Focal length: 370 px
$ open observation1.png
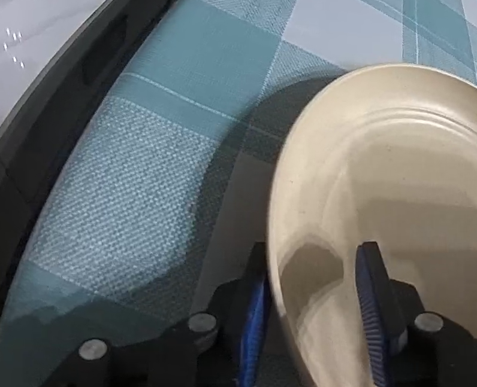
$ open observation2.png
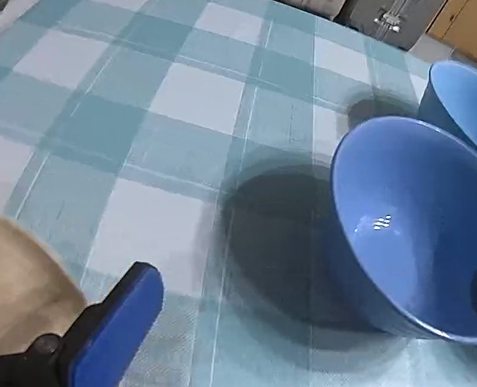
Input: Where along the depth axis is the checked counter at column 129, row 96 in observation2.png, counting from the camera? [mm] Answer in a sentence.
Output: The range from the camera to the checked counter at column 129, row 96 in observation2.png is 308 mm.
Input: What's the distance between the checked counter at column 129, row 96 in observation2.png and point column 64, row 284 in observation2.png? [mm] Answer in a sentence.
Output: Going straight from the checked counter at column 129, row 96 in observation2.png to point column 64, row 284 in observation2.png covers 192 mm.
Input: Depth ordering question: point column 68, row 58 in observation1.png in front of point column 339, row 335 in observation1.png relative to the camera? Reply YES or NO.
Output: NO.
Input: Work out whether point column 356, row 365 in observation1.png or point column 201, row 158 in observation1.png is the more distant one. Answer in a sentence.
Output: Looking at point column 356, row 365 in observation1.png and point column 201, row 158 in observation1.png, the one further back is point column 201, row 158 in observation1.png.
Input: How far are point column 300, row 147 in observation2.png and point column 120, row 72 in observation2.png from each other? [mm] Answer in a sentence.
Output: The distance of point column 300, row 147 in observation2.png from point column 120, row 72 in observation2.png is about 182 mm.
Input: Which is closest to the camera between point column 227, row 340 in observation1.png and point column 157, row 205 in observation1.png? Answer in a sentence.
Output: Of point column 227, row 340 in observation1.png and point column 157, row 205 in observation1.png, the shallower in depth is point column 227, row 340 in observation1.png.
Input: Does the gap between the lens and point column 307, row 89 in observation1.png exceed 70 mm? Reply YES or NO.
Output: YES.
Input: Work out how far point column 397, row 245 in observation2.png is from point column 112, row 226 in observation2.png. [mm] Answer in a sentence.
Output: The Euclidean distance from point column 397, row 245 in observation2.png to point column 112, row 226 in observation2.png measures 215 mm.
